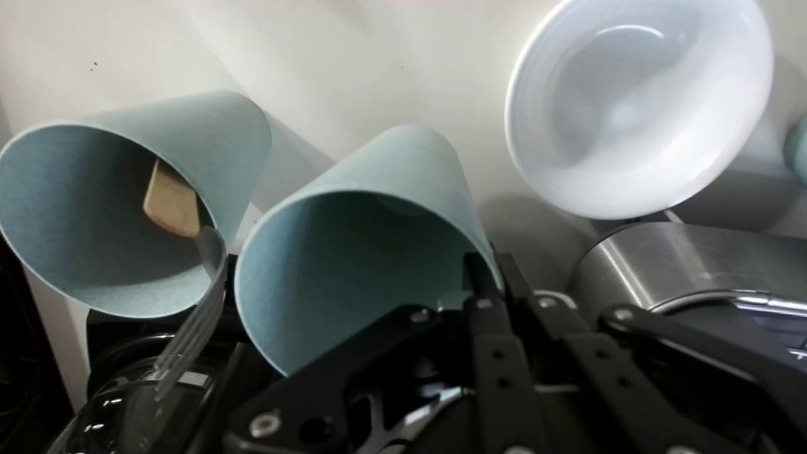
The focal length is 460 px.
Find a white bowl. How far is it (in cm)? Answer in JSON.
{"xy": [640, 89], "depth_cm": 26.9}
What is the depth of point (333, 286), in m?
0.200
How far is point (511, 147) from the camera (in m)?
0.259
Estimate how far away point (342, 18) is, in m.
0.260
